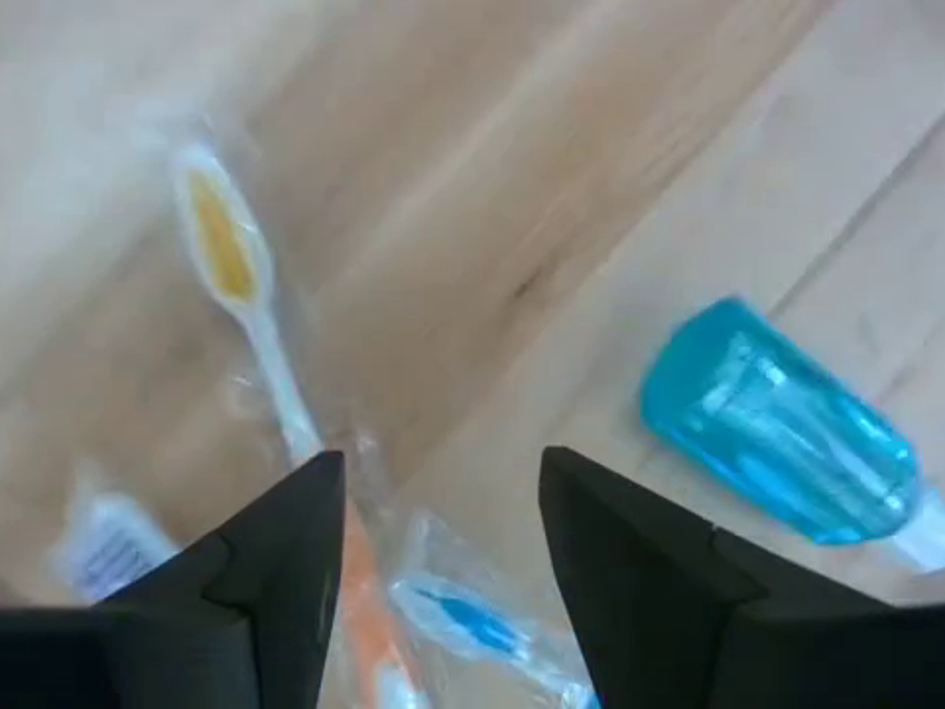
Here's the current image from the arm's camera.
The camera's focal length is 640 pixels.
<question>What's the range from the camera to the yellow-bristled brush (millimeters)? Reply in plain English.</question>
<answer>Roughly 133 mm.</answer>
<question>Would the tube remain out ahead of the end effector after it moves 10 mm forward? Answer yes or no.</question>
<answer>Yes</answer>
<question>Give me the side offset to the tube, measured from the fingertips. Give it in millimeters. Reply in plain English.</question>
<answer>Should be 78 mm right.</answer>
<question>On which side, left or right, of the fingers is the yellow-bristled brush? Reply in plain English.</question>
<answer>Left!</answer>
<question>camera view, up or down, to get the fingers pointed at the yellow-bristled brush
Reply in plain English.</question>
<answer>Up, toward the yellow-bristled brush.</answer>
